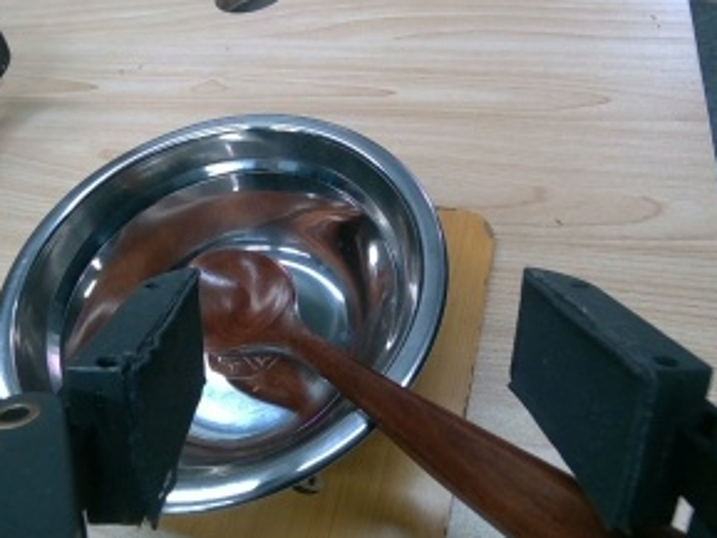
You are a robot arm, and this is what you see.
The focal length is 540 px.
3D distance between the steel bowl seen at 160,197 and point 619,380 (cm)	16.9
